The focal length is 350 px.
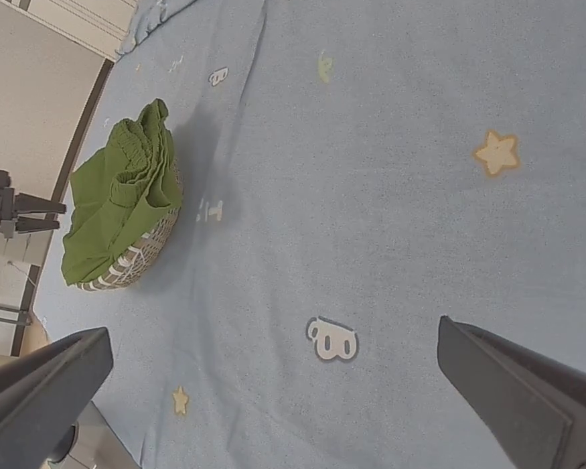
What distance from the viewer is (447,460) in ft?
0.71

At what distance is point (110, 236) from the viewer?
43.4cm

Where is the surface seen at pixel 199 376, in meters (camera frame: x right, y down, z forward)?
(-0.104, 0.167, 0.391)

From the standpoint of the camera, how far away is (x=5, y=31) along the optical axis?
1.78 m

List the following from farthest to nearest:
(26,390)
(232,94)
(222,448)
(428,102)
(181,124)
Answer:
1. (181,124)
2. (232,94)
3. (222,448)
4. (428,102)
5. (26,390)

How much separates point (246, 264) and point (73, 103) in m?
2.84

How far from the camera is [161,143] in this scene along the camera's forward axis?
1.458 feet

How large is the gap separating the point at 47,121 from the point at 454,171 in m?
3.02

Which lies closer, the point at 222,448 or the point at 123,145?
the point at 222,448

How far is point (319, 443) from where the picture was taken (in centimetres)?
27.9

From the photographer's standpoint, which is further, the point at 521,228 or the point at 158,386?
the point at 158,386

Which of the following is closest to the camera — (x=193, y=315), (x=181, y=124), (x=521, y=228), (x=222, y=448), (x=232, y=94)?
(x=521, y=228)

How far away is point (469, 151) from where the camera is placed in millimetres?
253

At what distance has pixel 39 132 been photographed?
2269mm

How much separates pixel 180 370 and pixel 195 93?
449mm

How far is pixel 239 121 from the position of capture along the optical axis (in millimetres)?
459

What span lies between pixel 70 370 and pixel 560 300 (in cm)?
25.4

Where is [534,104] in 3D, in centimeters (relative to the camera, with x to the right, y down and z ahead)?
(18.6, -9.0, 22.2)

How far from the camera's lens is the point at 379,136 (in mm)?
309

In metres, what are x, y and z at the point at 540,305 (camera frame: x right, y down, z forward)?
(0.159, 0.051, 0.203)

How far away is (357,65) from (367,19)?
65 millimetres

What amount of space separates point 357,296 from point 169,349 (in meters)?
0.28

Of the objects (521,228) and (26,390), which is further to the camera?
(521,228)
